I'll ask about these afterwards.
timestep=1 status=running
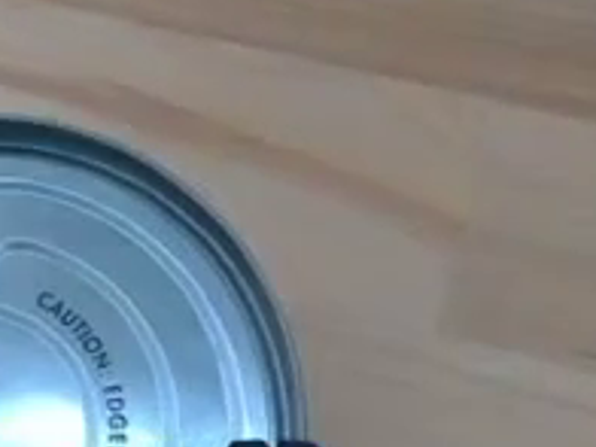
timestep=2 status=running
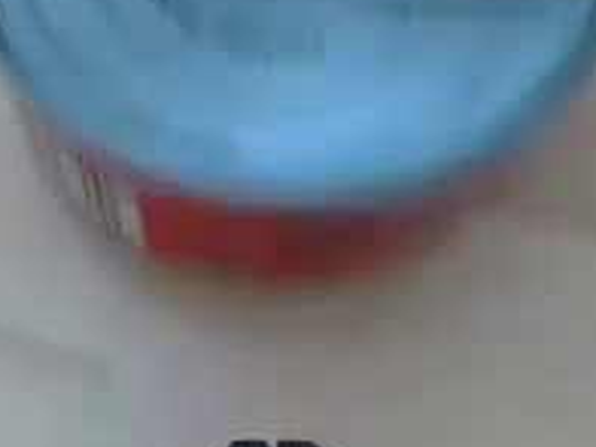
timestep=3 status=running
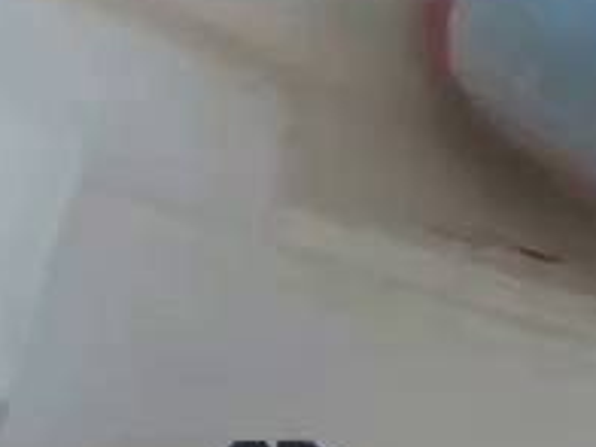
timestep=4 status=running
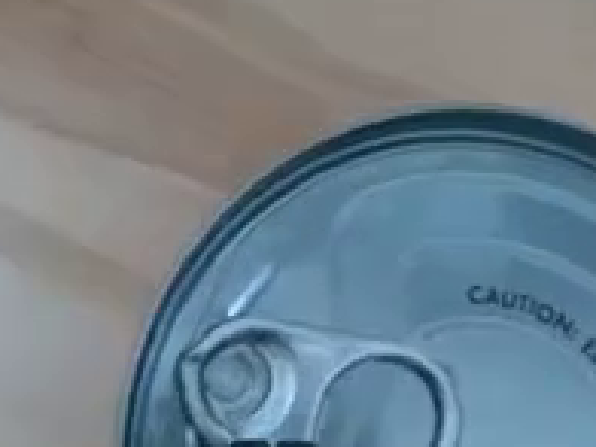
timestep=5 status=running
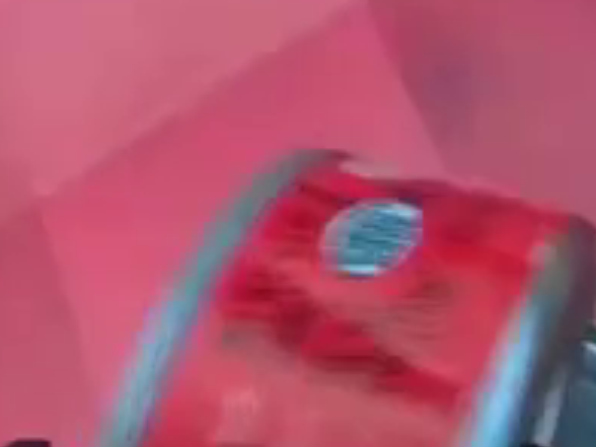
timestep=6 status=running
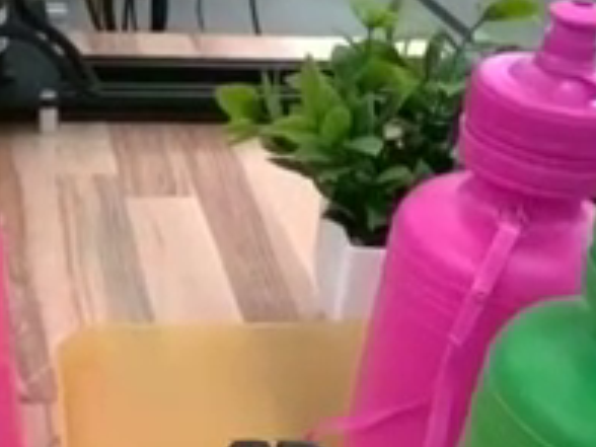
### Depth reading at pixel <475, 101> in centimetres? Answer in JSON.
{"estimate_cm": 29.5}

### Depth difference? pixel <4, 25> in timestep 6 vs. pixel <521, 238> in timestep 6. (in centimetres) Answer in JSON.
{"estimate_cm": 35.9}

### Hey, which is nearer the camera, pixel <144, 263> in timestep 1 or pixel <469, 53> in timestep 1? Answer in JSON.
{"estimate": "pixel <144, 263> in timestep 1"}

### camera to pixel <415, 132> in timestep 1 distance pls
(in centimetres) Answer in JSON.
{"estimate_cm": 17.5}

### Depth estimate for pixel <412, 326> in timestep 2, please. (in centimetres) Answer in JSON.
{"estimate_cm": 14.4}

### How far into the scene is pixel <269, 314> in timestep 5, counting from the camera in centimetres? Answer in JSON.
{"estimate_cm": 9.2}

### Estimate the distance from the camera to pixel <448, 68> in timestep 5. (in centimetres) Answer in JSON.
{"estimate_cm": 20.0}

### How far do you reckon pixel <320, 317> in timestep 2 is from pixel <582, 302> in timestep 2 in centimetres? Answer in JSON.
{"estimate_cm": 3.8}

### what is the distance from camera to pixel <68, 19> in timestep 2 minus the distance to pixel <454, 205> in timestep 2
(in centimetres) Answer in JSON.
{"estimate_cm": -3.2}

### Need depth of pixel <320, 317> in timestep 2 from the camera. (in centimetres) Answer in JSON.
{"estimate_cm": 14.4}

